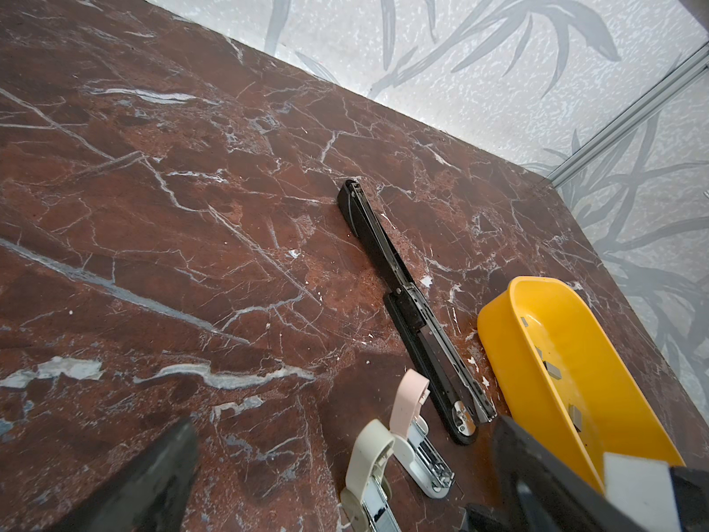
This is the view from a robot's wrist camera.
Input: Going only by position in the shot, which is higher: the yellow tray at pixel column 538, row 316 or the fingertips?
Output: the yellow tray at pixel column 538, row 316
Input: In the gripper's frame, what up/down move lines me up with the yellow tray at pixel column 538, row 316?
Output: down by 16.4 cm
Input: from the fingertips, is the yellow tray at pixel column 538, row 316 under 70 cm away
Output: yes
